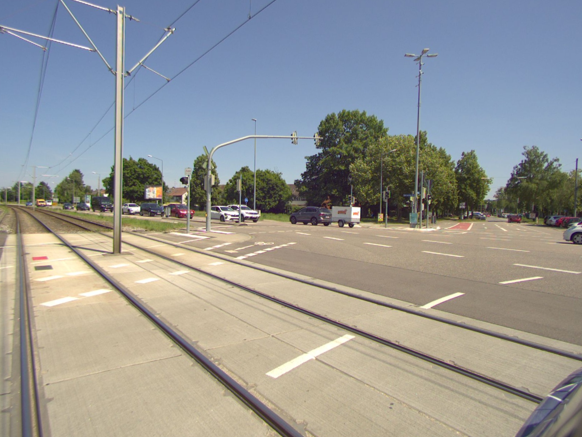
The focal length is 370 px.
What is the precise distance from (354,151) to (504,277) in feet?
200

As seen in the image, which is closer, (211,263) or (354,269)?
(354,269)

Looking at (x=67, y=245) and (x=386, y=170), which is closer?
(x=67, y=245)

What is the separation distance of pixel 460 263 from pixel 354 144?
198 feet

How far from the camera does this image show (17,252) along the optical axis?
10.6 meters

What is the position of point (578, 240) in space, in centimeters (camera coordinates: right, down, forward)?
(1422, 106, 1933)

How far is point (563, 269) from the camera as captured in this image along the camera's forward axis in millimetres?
9476

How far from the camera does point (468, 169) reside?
79766 millimetres

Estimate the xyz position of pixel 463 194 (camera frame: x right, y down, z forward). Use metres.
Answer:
(36.02, -4.92, 79.70)

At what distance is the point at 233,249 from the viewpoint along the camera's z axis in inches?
492

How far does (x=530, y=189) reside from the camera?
3301 inches

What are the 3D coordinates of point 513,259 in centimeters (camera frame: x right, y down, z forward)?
(635, 112, 1102)

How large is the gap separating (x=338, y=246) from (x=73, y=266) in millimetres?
8812

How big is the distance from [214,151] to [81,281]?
1494cm

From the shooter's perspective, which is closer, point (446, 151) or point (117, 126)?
point (117, 126)

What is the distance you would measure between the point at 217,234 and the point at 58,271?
10881 mm

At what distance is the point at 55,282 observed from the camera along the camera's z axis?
21.9ft

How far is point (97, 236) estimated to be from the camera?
649 inches

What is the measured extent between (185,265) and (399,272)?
17.3 ft

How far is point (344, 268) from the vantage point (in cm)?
918

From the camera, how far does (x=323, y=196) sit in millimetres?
72828

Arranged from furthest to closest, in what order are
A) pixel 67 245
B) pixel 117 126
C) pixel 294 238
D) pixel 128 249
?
pixel 294 238 > pixel 67 245 > pixel 128 249 > pixel 117 126

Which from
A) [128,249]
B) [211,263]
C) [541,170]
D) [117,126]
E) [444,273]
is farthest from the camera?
[541,170]
